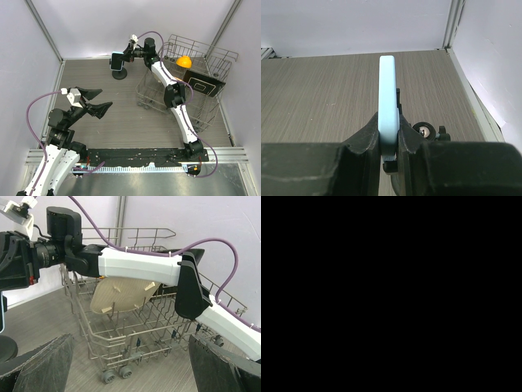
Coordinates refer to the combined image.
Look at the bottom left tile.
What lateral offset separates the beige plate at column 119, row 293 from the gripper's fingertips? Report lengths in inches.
1.4 in to the left

